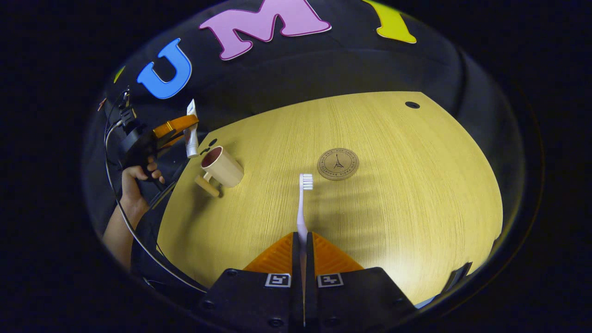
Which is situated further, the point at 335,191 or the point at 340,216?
the point at 335,191

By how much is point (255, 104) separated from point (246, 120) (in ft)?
0.354

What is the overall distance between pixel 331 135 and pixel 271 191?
23.0 centimetres

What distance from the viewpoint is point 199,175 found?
0.978 ft

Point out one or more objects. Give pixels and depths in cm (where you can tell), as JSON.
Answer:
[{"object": "toothpaste tube", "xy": [190, 134], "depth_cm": 24.0}, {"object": "pale toothbrush", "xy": [300, 216]}, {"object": "round brown coaster", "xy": [338, 163], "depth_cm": 32.3}, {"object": "wooden desk", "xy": [416, 194], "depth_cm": 21.3}, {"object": "beige cup", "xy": [223, 167], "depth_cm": 33.5}]

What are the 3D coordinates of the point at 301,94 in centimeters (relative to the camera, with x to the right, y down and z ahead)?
(1.8, -32.9, 49.4)

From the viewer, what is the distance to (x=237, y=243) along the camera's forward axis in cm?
27.2

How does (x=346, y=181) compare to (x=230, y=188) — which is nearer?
(x=346, y=181)

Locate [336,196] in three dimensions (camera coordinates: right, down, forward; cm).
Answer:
(7.6, 5.6, 27.7)

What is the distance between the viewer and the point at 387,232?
19.7 cm

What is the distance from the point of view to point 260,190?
34.6 cm

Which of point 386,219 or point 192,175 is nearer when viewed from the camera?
point 386,219

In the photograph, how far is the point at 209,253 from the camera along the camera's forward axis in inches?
10.73

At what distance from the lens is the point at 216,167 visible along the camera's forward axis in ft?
1.045

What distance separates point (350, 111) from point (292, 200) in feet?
1.191

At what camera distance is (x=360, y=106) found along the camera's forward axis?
16.97 inches

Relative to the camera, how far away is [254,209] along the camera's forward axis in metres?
0.316

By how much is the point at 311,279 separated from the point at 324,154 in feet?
1.042
